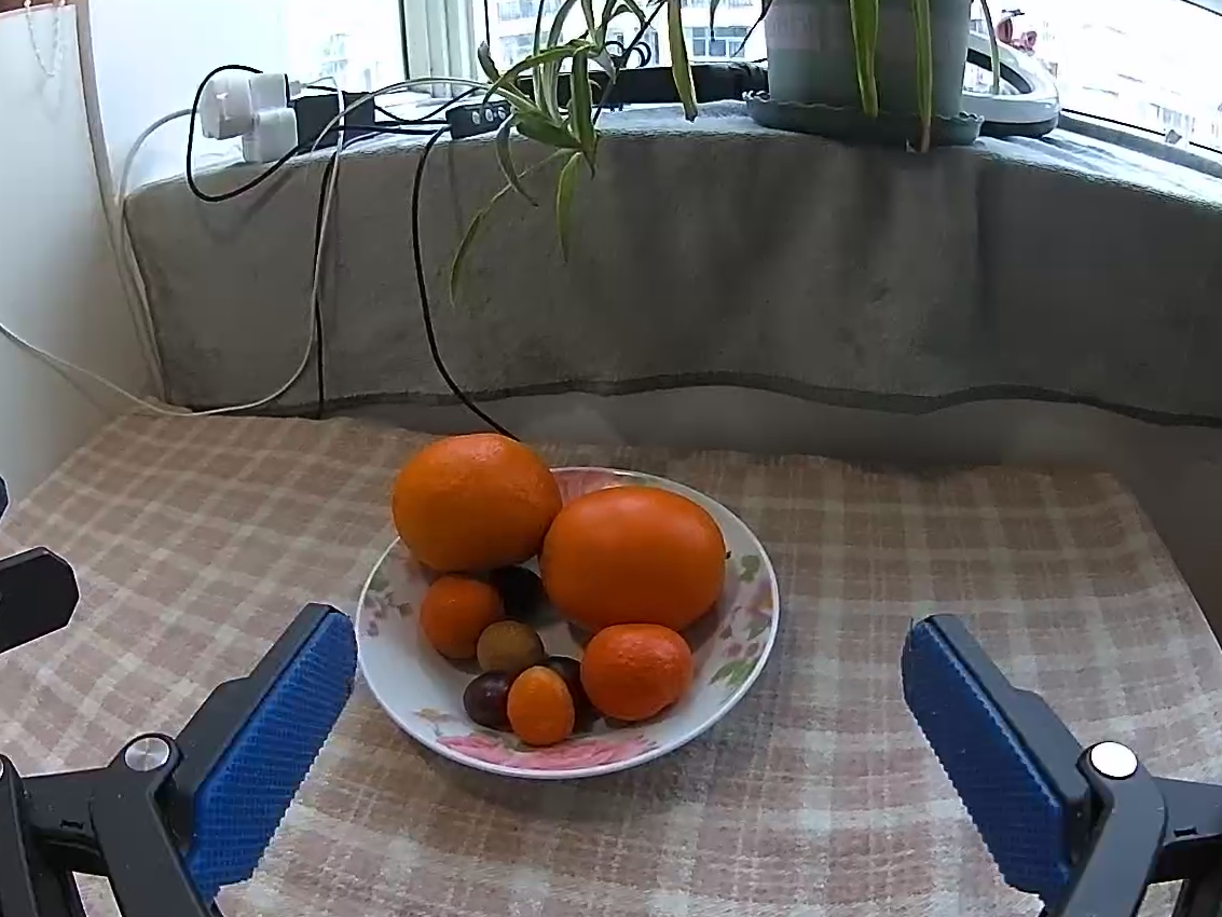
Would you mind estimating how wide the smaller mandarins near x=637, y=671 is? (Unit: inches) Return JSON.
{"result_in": 1.6}
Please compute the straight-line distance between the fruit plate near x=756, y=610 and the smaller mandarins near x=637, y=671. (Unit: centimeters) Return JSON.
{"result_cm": 6.5}
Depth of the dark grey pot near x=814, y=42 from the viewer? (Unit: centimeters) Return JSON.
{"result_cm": 31.4}
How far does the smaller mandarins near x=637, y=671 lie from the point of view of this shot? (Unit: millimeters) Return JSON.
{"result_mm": 221}
